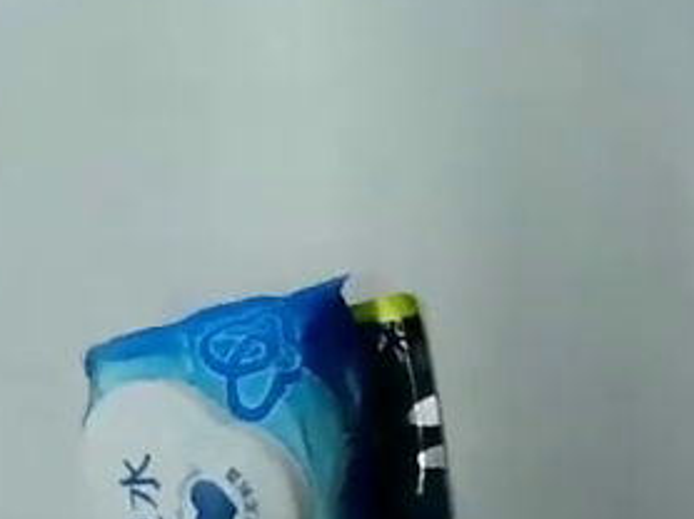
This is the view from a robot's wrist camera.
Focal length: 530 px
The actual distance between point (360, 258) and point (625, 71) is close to 17.0 cm.
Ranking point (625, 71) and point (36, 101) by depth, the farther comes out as point (36, 101).
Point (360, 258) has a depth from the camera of 21.2 cm.
